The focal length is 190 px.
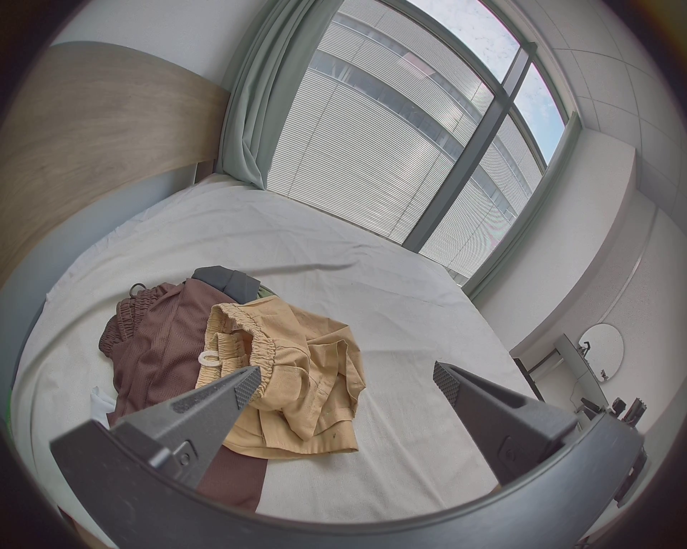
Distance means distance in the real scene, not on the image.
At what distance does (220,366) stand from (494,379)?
0.951 meters

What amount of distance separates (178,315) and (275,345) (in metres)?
0.178

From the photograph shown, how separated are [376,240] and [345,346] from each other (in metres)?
1.014

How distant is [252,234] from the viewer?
0.599 metres

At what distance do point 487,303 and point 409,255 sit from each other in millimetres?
1275

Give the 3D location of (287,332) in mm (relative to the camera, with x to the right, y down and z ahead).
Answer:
(-87, 91, 282)

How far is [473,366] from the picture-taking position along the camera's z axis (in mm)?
595

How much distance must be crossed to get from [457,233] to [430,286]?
835 millimetres

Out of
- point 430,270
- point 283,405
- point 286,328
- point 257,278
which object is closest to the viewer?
point 283,405

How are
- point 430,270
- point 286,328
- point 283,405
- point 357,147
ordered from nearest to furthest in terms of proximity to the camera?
point 283,405 → point 286,328 → point 357,147 → point 430,270

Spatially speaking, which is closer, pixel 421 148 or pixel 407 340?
pixel 407 340

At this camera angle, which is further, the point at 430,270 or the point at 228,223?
the point at 430,270

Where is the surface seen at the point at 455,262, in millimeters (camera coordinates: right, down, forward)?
(1154, -130, 1715)

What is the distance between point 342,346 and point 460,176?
155.8 cm

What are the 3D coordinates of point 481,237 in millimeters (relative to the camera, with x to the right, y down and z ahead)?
(1403, -380, 1575)

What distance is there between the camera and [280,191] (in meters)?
1.119

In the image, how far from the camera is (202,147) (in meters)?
0.652

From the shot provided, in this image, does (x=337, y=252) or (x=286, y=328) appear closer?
(x=286, y=328)

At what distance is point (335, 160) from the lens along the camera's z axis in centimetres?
107.3

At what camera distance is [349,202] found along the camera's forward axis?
4.175 ft

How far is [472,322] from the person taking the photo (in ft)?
3.113

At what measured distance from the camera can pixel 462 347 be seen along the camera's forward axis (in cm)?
66.7

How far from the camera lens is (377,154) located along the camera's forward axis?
1097 mm
